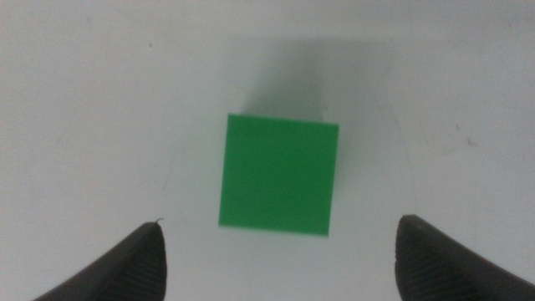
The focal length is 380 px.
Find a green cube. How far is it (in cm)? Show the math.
Pixel: (280, 175)
Edges: (273, 231), (284, 119)
Span in the image = √((284 - 273)² + (231 - 119)²) = 113 px
Physical span ≈ 5.1 cm
Distance = focal length · physical span / span in the image = 380 · 5.1 / 113 = 17.2 cm
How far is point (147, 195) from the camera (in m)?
0.216
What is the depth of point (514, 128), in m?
0.216
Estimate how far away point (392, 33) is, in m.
0.213
